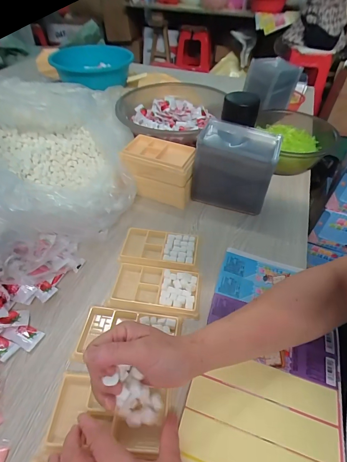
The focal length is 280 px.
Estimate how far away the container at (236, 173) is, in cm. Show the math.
Edge pixels: (243, 126), (223, 208)
Real size ≈ 16.2 cm
Size in the image = √((243 − 223)² + (208 − 126)²) = 84 px
Distance from the camera = focal length × real size ÷ size in the image = 280 × 16.2 ÷ 84 = 54.0 cm
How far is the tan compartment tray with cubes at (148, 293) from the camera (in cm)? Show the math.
Edge pixels: (113, 286), (199, 297)
Real size ≈ 13.1 cm
Size in the image = √((199 − 113)² + (297 − 286)²) = 87 px
Distance from the camera = focal length × real size ÷ size in the image = 280 × 13.1 ÷ 87 = 42.2 cm
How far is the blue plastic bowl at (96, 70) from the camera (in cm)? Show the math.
Edge pixels: (48, 60), (133, 60)
Real size ≈ 30.9 cm
Size in the image = 133 − 48 = 85 px
Distance from the camera = focal length × real size ÷ size in the image = 280 × 30.9 ÷ 85 = 101.8 cm
